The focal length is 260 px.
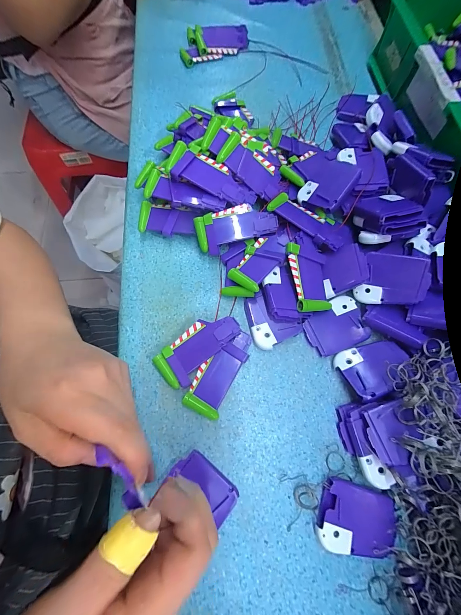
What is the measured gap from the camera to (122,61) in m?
0.60

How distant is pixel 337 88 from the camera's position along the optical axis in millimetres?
405

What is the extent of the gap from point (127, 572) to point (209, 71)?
584mm

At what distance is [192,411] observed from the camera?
0.26m

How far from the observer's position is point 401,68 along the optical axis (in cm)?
36.2

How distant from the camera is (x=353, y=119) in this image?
0.37 metres

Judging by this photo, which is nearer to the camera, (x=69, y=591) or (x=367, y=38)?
(x=69, y=591)

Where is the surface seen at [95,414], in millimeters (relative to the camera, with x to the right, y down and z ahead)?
(-79, 63, 155)

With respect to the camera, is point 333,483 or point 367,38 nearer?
point 333,483

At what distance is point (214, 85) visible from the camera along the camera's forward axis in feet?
1.35

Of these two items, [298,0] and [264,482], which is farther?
[298,0]

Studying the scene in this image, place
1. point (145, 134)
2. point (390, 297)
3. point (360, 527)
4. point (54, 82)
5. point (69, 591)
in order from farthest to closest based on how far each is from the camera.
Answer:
point (54, 82), point (145, 134), point (390, 297), point (360, 527), point (69, 591)

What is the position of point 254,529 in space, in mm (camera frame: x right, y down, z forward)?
(21, 191, 228)

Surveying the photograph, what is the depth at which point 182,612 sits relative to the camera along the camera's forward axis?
20.9 cm

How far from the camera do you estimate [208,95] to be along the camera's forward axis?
40.4cm

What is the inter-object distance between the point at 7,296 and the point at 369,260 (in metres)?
0.34

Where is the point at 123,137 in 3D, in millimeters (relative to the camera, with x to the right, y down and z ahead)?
(-265, -421, 655)

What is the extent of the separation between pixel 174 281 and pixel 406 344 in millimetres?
247

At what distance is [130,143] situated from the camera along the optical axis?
366 millimetres

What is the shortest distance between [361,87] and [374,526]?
58.4cm

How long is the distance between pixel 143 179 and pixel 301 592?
423mm

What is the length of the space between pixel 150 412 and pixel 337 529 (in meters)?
0.19

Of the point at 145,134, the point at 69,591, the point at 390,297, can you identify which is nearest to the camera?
the point at 69,591
